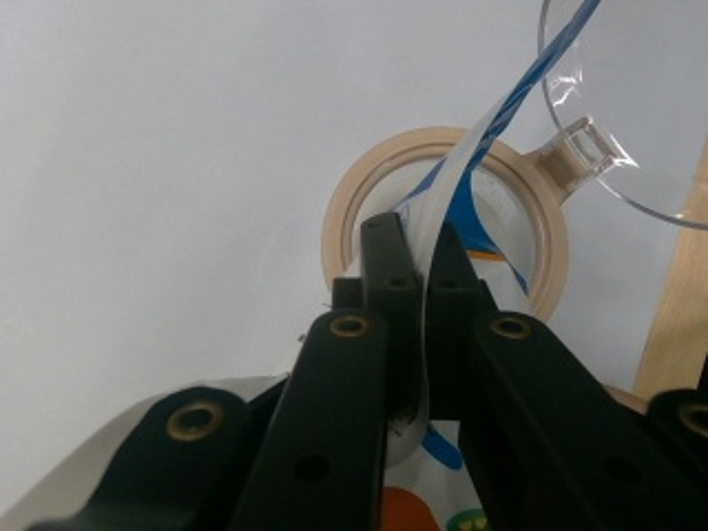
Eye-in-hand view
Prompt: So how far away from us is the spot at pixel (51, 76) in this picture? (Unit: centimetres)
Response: 26

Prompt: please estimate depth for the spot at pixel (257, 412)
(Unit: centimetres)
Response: 7

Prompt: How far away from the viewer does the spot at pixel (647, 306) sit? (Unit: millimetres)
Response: 243

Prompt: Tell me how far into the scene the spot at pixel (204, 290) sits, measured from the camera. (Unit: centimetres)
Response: 24

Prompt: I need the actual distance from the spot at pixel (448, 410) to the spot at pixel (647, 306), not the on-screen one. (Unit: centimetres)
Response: 20

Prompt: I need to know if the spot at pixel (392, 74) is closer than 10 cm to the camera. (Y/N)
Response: N

